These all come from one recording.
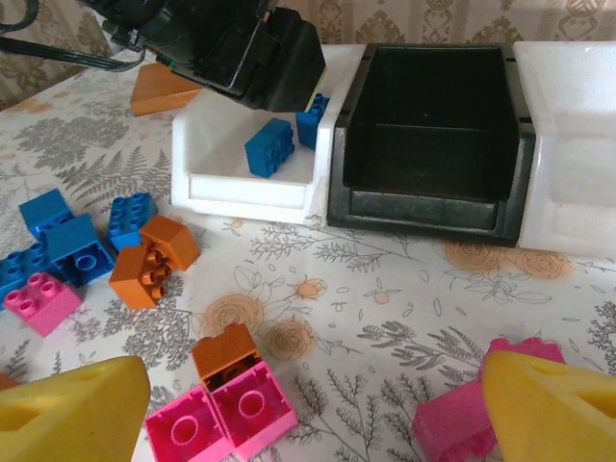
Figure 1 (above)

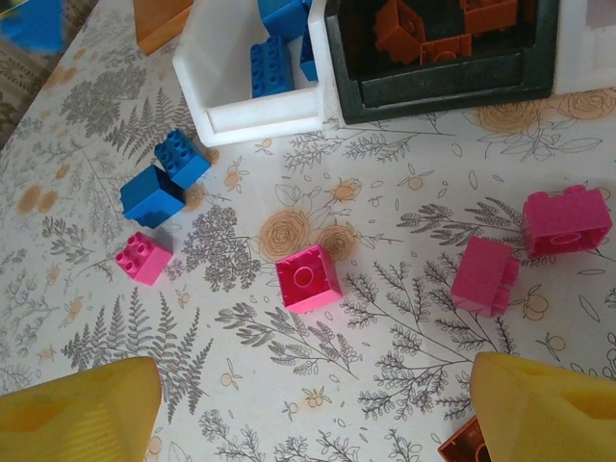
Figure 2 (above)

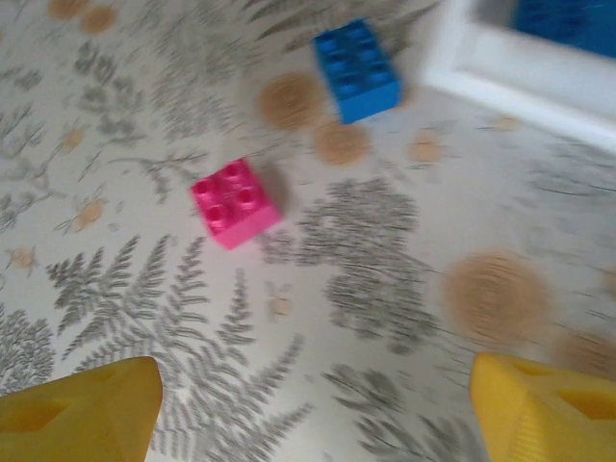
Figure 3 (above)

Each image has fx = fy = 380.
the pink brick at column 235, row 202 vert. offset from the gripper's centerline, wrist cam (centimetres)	up 1
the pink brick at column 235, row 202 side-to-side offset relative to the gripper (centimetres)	left 4
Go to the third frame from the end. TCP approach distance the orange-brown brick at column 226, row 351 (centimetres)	8
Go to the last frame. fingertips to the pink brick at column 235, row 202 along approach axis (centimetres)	9
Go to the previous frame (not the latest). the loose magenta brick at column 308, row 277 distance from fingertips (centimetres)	13
